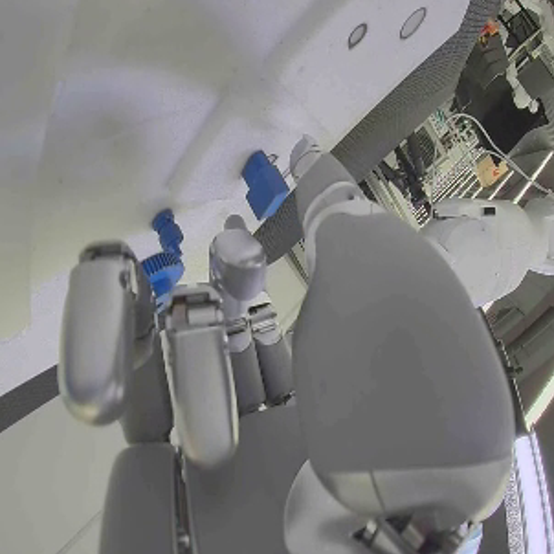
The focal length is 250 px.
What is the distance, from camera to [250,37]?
74 mm

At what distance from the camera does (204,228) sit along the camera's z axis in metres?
0.193

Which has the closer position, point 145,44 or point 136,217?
point 145,44

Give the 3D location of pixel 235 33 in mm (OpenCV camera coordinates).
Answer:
(-17, -67, 69)

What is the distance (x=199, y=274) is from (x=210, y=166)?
0.577 feet

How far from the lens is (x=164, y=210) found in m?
0.133

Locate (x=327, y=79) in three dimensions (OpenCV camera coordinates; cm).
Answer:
(2.6, -8.8, 11.9)

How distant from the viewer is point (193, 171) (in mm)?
113

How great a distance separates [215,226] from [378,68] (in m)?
0.161

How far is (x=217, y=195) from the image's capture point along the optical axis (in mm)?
148

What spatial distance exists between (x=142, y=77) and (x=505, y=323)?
452.9 centimetres

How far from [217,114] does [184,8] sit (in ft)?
0.153

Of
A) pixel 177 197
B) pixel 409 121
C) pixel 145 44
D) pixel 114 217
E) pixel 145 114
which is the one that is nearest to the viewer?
pixel 145 44

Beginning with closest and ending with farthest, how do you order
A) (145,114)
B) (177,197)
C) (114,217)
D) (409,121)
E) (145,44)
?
1. (145,44)
2. (145,114)
3. (114,217)
4. (177,197)
5. (409,121)

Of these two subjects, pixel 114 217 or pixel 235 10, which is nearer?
pixel 235 10

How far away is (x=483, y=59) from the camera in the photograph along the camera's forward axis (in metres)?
1.054

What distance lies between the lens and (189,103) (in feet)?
0.277

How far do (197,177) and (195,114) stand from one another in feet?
0.097

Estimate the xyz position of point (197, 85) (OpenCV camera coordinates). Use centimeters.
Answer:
(-3.1, -5.6, 7.9)

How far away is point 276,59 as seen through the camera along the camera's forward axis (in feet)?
0.291

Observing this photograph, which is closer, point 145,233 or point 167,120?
point 167,120

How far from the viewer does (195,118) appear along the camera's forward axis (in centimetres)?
9.3
